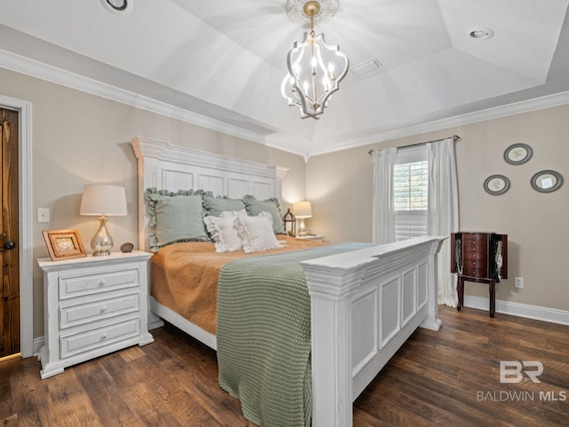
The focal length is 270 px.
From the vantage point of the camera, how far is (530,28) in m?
2.13

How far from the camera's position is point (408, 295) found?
2179 millimetres

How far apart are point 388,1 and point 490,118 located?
212 centimetres

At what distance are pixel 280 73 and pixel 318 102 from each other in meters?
1.12

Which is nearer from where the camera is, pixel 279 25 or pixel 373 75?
pixel 279 25

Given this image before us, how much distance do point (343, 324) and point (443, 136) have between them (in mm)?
3468

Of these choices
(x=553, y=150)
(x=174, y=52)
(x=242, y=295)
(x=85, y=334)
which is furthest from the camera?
(x=553, y=150)

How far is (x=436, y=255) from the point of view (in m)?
2.68

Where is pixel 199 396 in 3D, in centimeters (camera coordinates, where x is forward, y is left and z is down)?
(167, 52, 112)

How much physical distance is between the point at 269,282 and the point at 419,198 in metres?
3.15

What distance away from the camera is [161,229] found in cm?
271

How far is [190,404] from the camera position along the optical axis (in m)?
1.60

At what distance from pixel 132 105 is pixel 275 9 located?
1.72 metres

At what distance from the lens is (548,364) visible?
207 centimetres

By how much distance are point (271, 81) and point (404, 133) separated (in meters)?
2.05

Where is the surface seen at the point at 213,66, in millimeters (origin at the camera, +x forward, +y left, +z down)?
(2745, 713, -1478)

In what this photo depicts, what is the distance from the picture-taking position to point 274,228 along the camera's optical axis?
142 inches

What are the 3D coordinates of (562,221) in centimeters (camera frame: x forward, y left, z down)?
(296, -294, 8)

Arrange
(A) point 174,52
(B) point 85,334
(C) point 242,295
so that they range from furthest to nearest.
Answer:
(A) point 174,52 → (B) point 85,334 → (C) point 242,295

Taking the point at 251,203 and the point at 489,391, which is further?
the point at 251,203

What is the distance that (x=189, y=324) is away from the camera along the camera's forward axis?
2.14 metres

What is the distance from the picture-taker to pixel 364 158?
4.39 meters
